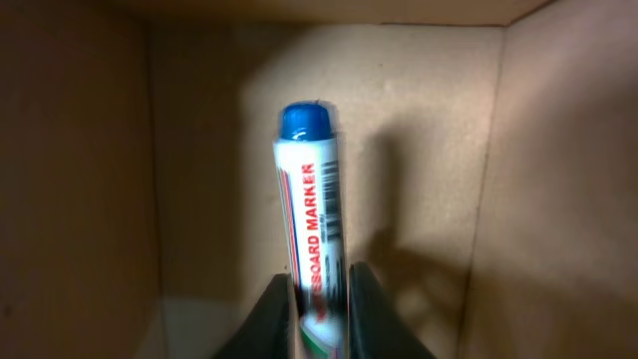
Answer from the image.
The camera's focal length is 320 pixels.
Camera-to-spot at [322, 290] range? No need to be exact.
8 centimetres
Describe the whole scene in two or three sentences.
The camera looks down into what appears to be a brown cardboard box. A white marker with a blue end is in the middle, with dark gripper fingers near its lower end. The image is a bit blurry, and soft shadows fall across the bottom of the box.
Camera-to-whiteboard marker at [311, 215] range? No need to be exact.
8 centimetres
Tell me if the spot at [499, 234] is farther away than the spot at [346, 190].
Nope
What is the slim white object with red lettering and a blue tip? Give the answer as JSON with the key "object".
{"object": "marker"}
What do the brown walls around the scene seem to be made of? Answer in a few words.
Brown cardboard, it seems.
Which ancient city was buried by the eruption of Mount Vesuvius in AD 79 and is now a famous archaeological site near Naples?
It was Pompeii.
